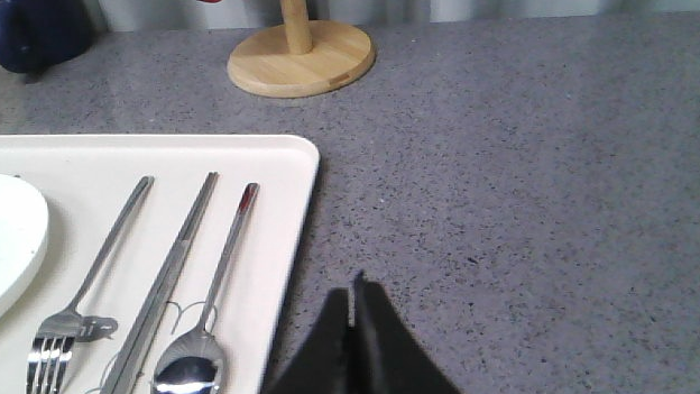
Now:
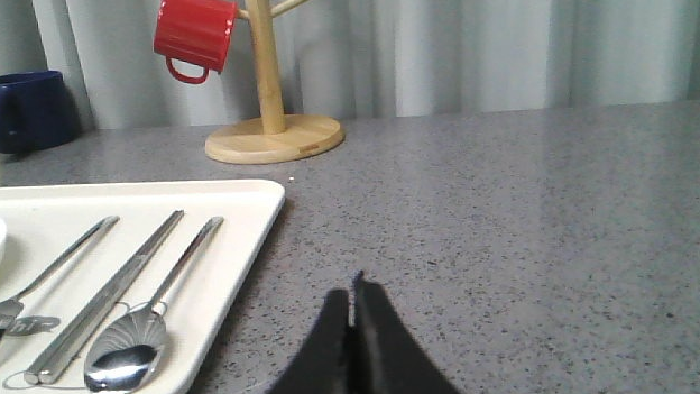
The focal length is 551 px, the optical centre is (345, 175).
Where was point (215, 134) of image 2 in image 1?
[238, 51]
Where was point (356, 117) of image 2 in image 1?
[386, 21]
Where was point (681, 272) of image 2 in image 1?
out of view
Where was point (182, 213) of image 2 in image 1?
[216, 176]
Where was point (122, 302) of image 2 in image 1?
[173, 302]
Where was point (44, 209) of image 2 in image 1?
[76, 161]
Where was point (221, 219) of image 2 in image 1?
[257, 187]
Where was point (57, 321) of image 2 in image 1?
[115, 324]
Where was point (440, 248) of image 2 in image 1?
[480, 239]
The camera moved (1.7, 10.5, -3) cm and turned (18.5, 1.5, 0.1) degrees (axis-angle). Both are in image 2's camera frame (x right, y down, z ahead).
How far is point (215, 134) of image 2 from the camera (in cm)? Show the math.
Match in image 1: (238, 51)
Lens distortion: small
With the camera's turn undone = (238, 51) rotated by (-18.5, -1.5, -0.1) degrees = (225, 231)
Disparity in y = 231 - 134 = 97 px
Pixels from centre = 231 - 175 = 56 px
Depth = (focal length * move down - pixels from centre * move ahead) / disparity = (551 * 10.5 - 56 * (-3)) / 97 = (5785.5 - (-168)) / 97 = 5953.5 / 97 = 61.4 cm
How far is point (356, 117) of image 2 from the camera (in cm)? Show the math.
Match in image 1: (386, 21)
Lens distortion: small
With the camera's turn undone = (386, 21) rotated by (-18.5, -1.5, -0.1) degrees = (370, 203)
Disparity in y = 203 - 117 = 86 px
Pixels from centre = 203 - 175 = 28 px
Depth = (focal length * move down - pixels from centre * move ahead) / disparity = (551 * 10.5 - 28 * (-3)) / 86 = (5785.5 - (-84)) / 86 = 5869.5 / 86 = 68.2 cm
